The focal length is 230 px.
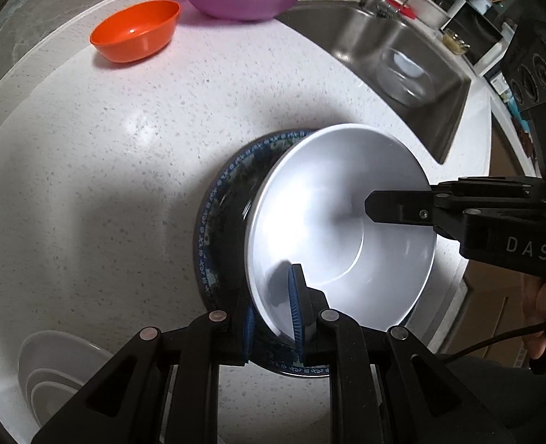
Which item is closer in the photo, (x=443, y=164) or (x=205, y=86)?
(x=205, y=86)

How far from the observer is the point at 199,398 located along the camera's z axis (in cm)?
4.2

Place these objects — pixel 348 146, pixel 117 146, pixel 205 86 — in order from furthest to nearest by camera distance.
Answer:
pixel 205 86, pixel 117 146, pixel 348 146

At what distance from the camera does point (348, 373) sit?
50mm

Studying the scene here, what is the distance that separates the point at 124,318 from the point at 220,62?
9.19 inches

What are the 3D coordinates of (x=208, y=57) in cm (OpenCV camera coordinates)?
(-6.4, -16.2, 17.5)

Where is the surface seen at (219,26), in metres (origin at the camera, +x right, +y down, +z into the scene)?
(-0.064, -0.231, 0.189)

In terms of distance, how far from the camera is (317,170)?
12.9 centimetres

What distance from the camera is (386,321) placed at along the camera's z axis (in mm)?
122

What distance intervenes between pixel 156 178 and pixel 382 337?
0.162 metres

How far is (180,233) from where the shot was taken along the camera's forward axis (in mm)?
142

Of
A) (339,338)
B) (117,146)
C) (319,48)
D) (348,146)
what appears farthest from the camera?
(319,48)

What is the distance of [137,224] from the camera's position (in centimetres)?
13.6

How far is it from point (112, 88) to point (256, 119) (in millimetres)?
148

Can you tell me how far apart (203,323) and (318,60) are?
26.7cm

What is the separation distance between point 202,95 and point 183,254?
0.428 ft

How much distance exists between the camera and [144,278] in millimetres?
131

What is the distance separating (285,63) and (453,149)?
257 mm

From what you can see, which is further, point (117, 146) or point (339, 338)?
point (117, 146)

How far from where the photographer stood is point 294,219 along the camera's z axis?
132 mm

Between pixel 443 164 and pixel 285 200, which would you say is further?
pixel 443 164

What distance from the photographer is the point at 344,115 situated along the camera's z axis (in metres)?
0.193

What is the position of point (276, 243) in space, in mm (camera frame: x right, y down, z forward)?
(2, 12, 125)
